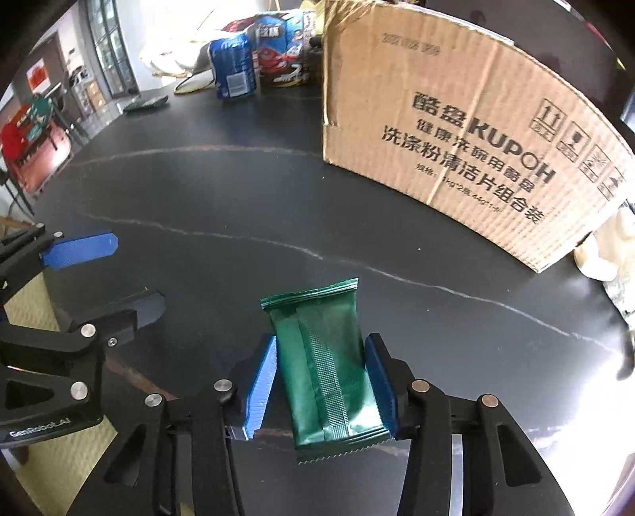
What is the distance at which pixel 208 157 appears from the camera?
22.3 cm

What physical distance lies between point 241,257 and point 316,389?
0.350 feet

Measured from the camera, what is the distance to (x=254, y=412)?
72 millimetres

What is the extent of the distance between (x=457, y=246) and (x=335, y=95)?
5.87 inches

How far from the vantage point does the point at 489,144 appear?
0.11 meters

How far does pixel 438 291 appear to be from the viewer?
0.16 meters

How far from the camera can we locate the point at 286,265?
167 millimetres

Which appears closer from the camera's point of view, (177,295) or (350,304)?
(350,304)

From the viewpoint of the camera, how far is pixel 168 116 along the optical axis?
0.29m

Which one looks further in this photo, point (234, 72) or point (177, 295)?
point (234, 72)

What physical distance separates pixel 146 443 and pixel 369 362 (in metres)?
0.10

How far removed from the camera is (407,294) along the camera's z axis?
15.9 centimetres

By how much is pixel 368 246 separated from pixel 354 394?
0.341ft

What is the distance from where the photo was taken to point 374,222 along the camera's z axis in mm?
184

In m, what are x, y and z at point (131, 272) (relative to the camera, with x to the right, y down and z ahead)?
(-0.163, -0.001, 0.164)

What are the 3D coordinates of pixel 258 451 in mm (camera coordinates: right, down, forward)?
(-38, 107, 114)

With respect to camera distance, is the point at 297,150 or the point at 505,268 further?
the point at 297,150
